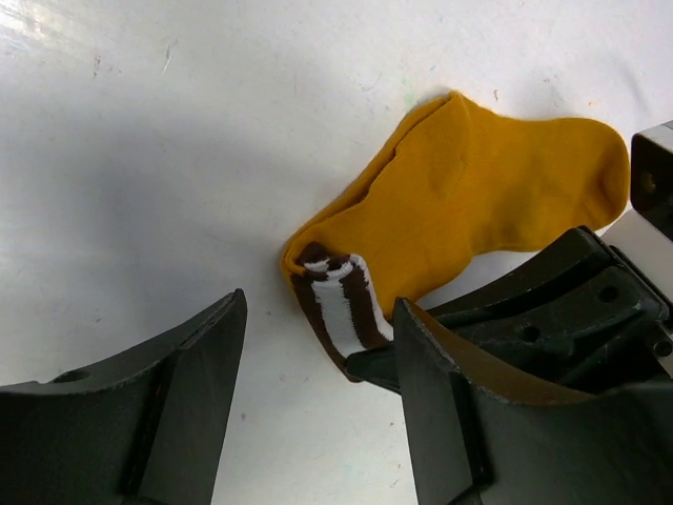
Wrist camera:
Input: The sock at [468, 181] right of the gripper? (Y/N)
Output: Y.
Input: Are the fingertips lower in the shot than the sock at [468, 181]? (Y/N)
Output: Y.
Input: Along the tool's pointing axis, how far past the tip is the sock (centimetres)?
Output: 8.8 cm.
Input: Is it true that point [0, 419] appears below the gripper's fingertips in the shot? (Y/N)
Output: Y.
